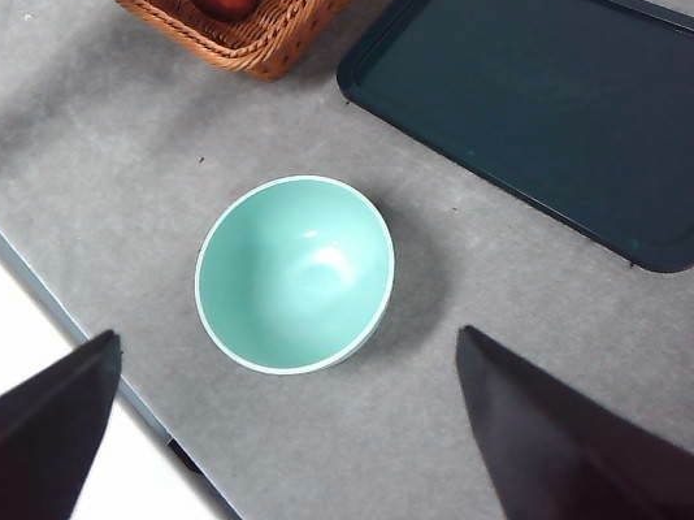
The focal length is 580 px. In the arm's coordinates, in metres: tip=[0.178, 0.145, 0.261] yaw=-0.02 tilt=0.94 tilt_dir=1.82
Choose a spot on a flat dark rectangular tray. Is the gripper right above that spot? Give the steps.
Flat dark rectangular tray: pixel (538, 91)
Going straight down, the gripper lands at: (434, 471)
Offset right in the image ≈ 0.096 m
Offset up in the image ≈ 0.229 m
Image right, in the arm's axes = (cos(yaw), sin(yaw)) = (cos(-0.02), sin(-0.02)) = (1.000, -0.020)
Image up, in the arm's axes = (-sin(yaw), cos(yaw)) = (0.020, 1.000)
Move = offset right × image right + offset up × image up = 0.096 × (1.000, -0.020) + 0.229 × (0.020, 1.000) = (0.101, 0.227) m
New position = tip + move = (0.178, 0.145) + (0.101, 0.227) = (0.279, 0.372) m
Distance to move = √(0.101² + 0.227²) = 0.248 m
Lined up (within 0.02 m)? 0.248 ≥ 0.02, so no
